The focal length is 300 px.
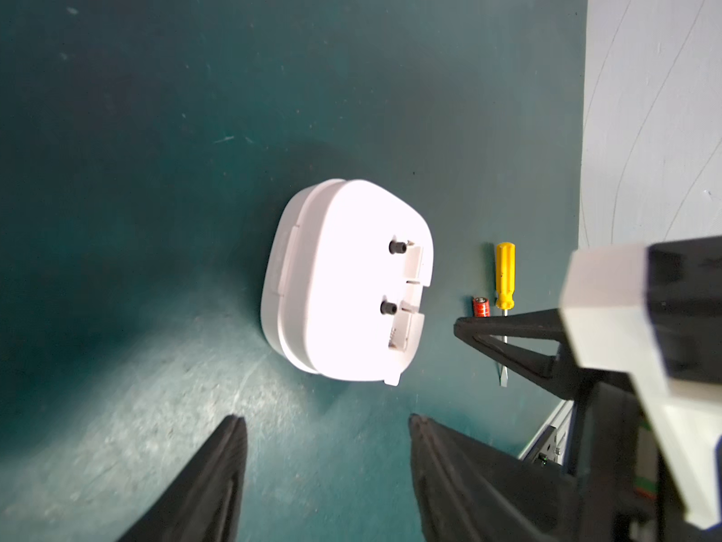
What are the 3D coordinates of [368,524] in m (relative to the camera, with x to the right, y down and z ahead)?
(0.004, 0.161, 0.212)

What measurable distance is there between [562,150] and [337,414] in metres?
0.44

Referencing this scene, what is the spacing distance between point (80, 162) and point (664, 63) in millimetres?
719

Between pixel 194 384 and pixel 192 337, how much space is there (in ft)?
0.07

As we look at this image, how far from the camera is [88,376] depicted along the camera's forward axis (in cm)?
10.1

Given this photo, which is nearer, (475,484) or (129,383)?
(475,484)

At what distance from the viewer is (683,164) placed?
0.52 meters

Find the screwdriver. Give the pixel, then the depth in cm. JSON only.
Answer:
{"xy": [504, 274], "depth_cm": 31.9}

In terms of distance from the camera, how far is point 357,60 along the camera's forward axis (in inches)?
6.83

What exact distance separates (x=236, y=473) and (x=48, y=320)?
0.267ft

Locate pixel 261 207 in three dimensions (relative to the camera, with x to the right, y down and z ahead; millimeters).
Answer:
(-48, -28, 138)

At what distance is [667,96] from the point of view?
503mm

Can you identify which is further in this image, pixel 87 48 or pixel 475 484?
pixel 87 48

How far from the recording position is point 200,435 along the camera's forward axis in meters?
0.13

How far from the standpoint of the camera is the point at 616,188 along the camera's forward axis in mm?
562

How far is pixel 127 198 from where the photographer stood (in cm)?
10.2

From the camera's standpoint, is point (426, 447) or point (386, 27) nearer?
point (426, 447)

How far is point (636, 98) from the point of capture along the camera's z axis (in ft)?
1.69
